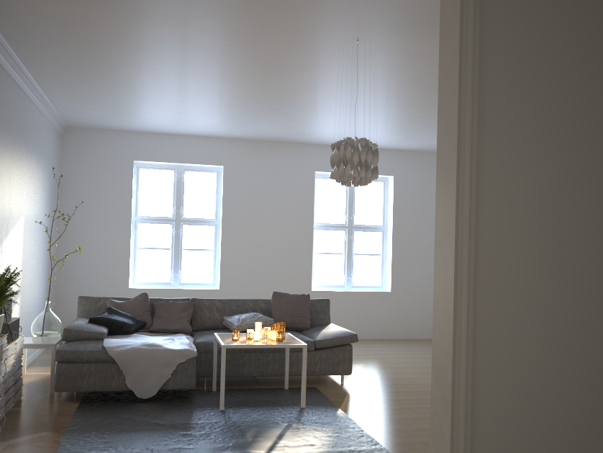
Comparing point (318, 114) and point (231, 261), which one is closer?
point (318, 114)

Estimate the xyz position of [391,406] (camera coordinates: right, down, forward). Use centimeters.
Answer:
(73, 147, 518)

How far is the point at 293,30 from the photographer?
4498 millimetres

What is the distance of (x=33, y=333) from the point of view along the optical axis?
5.92 meters

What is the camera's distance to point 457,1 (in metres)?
1.95

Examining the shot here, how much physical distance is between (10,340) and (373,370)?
3.62m

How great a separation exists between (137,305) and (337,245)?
154 inches

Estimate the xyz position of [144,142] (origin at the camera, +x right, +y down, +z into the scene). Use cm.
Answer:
(-211, -113, 867)

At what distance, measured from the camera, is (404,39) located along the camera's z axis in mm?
4613

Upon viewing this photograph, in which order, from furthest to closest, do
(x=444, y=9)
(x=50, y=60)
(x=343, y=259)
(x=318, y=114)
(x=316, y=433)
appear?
(x=343, y=259) > (x=318, y=114) > (x=50, y=60) > (x=316, y=433) > (x=444, y=9)

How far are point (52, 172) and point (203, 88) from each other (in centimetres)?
278

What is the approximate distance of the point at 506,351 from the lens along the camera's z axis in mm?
1923

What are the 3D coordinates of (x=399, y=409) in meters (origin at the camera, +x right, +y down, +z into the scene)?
(0.79, 1.47, 5.09)

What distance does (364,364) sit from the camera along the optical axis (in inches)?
280

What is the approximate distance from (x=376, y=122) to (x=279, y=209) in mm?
2161

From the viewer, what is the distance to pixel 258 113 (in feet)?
23.7

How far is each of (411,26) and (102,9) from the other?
2.05 metres

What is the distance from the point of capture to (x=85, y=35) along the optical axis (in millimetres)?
4759

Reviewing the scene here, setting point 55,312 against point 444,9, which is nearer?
point 444,9

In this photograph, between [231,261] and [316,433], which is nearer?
[316,433]

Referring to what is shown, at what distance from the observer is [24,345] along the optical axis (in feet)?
16.9

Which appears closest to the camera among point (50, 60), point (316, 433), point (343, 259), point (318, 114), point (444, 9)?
point (444, 9)

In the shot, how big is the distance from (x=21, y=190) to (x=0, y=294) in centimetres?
210
